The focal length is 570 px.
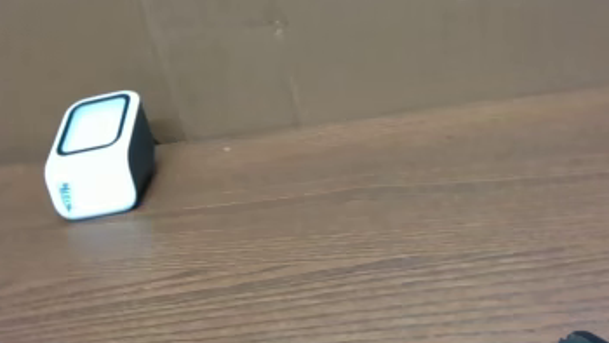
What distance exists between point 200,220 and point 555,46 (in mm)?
393

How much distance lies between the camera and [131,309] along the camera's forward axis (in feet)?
1.389

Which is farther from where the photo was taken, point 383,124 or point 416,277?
point 383,124

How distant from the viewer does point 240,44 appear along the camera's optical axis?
2.064 feet

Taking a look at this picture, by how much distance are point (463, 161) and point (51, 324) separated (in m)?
0.367

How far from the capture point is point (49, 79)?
0.701 meters

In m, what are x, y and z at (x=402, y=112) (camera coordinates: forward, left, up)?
(0.637, -0.110, 0.067)

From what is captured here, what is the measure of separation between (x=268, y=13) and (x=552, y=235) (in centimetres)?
36.6

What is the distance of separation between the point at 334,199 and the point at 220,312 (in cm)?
15.4

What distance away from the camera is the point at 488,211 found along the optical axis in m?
0.435

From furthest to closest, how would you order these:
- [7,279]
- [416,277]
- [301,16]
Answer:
[301,16], [7,279], [416,277]

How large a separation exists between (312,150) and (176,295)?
0.763ft

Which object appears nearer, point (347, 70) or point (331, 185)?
point (331, 185)

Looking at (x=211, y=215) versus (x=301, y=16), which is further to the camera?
(x=301, y=16)

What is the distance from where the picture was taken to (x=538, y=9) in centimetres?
55.9

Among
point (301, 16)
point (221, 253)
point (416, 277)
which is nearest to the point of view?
point (416, 277)

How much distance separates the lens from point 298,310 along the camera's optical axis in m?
0.383

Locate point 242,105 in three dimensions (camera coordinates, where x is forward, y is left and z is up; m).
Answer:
(0.667, 0.074, 0.079)

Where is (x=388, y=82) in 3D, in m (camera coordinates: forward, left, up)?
(0.622, -0.092, 0.098)

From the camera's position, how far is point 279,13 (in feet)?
1.978

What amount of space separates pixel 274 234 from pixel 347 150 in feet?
0.490

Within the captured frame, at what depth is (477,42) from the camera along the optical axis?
58.5cm

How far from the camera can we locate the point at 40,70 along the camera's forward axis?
2.286 ft
